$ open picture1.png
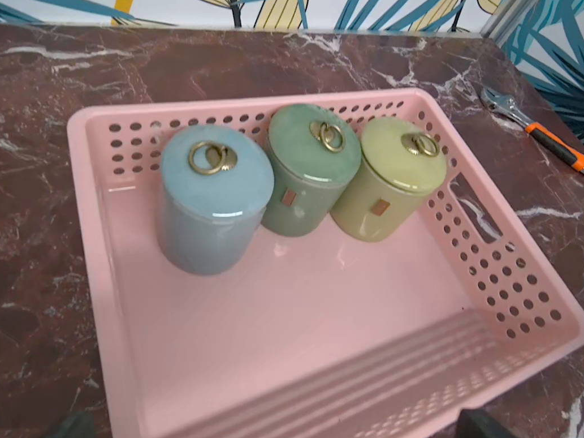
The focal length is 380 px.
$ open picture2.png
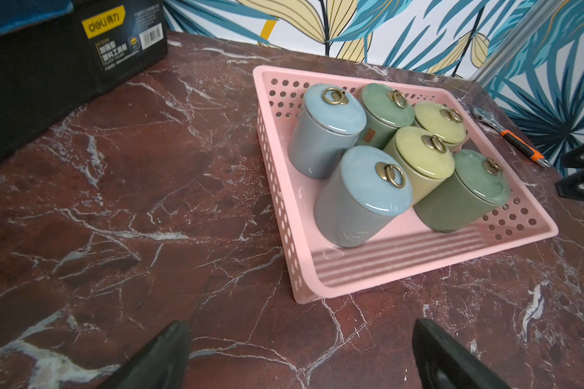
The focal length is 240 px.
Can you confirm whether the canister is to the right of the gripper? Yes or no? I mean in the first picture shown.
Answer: no
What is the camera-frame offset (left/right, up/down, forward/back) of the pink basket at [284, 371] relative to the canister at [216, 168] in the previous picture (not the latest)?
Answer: 0.046 m right / 0.142 m down / 0.043 m forward
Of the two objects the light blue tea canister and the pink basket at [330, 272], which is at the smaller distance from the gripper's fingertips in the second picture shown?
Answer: the pink basket
